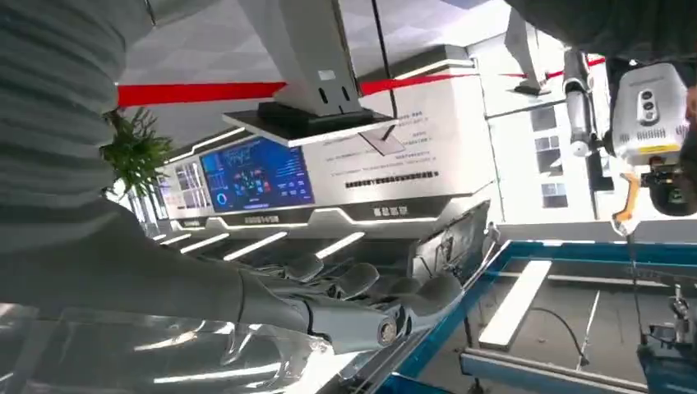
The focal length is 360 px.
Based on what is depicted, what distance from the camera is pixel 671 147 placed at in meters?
1.290

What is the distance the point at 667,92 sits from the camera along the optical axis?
125.9 cm

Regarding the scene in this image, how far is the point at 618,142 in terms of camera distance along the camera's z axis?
1407mm

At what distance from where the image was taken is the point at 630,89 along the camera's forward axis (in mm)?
1345

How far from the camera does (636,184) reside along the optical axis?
4.645 feet

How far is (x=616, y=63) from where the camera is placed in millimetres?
1423
